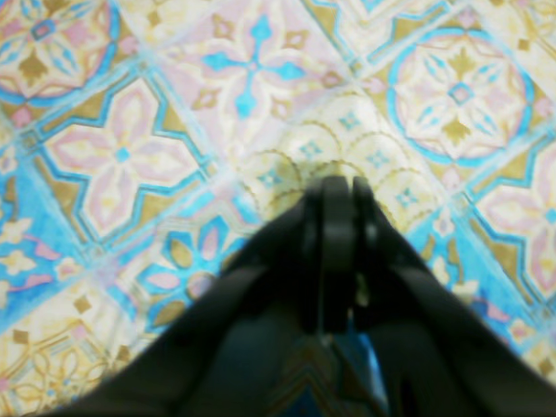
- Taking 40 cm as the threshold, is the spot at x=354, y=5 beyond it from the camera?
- nope
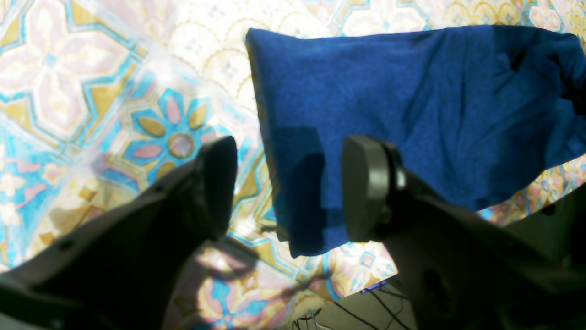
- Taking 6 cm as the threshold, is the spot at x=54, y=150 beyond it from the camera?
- yep
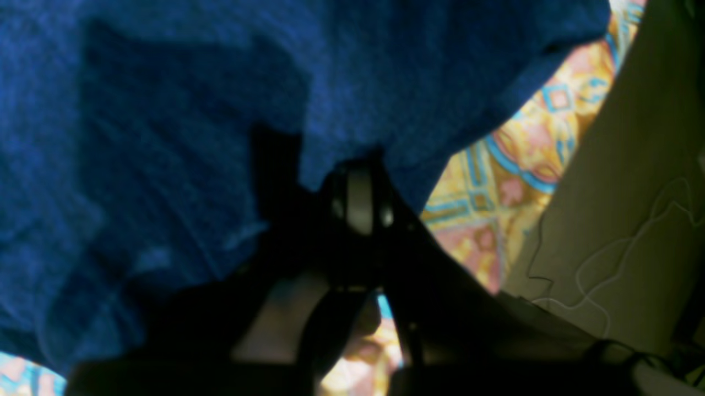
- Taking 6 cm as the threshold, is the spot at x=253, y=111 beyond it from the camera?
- yep
